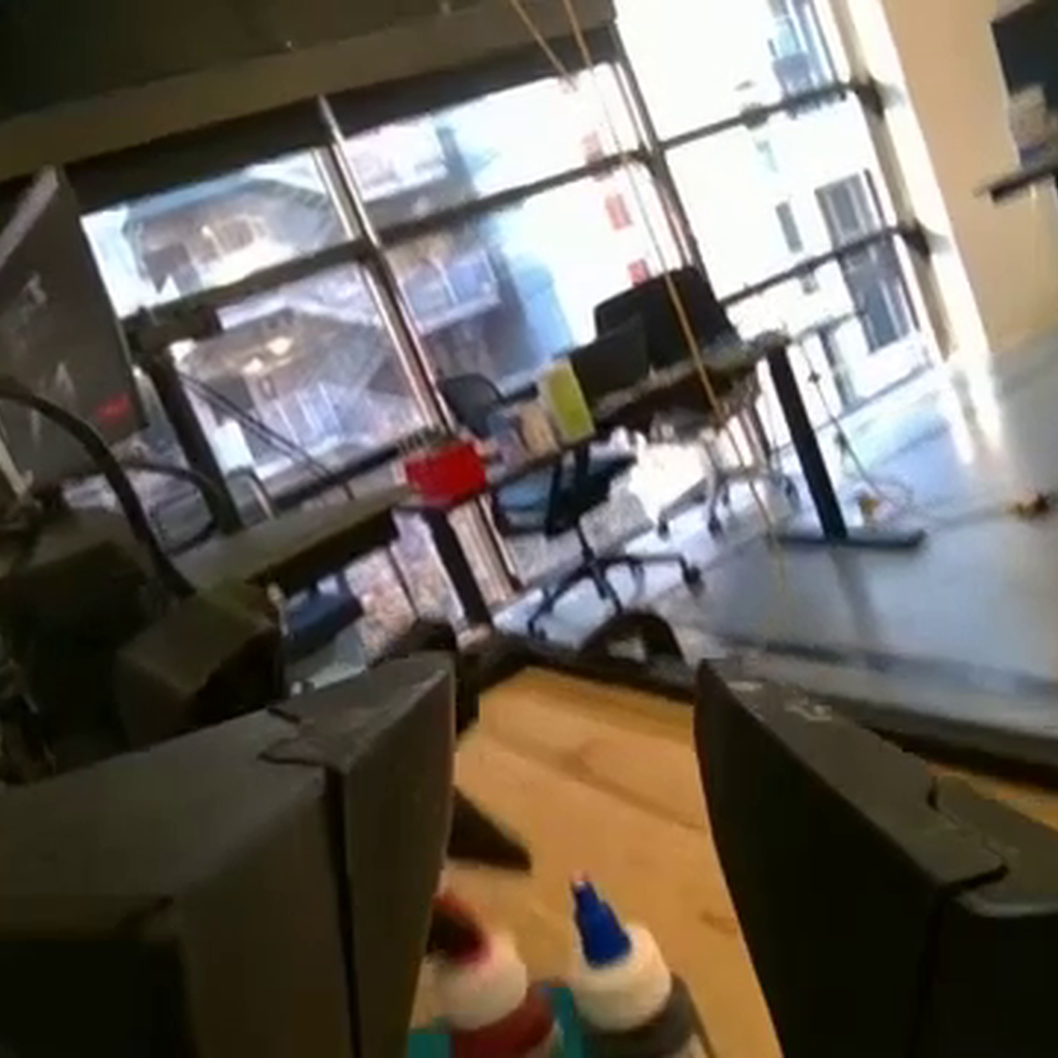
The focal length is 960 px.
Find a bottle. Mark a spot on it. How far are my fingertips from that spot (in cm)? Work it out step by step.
Where the fingertips would meet: pixel (591, 692), depth: about 10.9 cm
Bottle: pixel (639, 1015), depth: about 26.6 cm
Ahead = object depth - fingertip depth = 26.6 - 10.9 = 15.7 cm
Right of the fingertips: about 2.9 cm
Down from the fingertips: about 11.7 cm
Straight-line distance = sqrt(ahead^2 + right^2 + down^2) = sqrt(15.7^2 + 2.9^2 + 11.7^2) = 19.8 cm
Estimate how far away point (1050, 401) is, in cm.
389.8
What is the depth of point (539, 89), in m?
3.95
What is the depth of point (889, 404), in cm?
454.1
